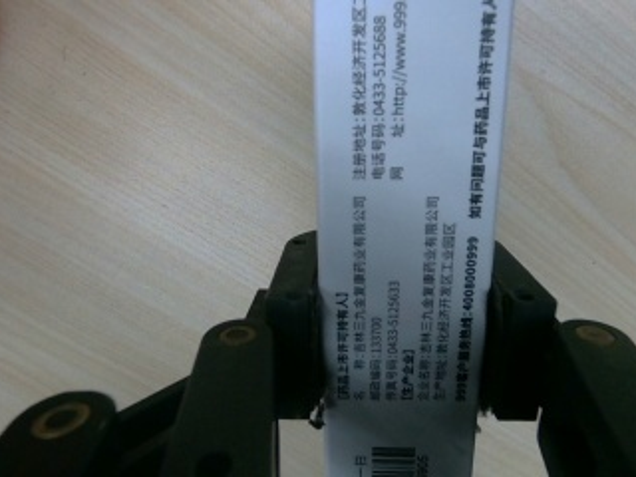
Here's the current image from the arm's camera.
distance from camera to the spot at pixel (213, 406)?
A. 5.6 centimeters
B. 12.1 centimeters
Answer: A. 5.6 centimeters
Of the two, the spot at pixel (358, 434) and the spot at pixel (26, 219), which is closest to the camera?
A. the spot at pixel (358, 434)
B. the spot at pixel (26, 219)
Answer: A. the spot at pixel (358, 434)
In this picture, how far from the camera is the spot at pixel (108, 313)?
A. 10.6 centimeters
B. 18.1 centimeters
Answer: B. 18.1 centimeters
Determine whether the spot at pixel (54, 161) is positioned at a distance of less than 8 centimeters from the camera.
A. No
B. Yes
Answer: A. No
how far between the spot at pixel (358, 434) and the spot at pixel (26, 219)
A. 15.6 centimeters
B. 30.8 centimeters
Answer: A. 15.6 centimeters
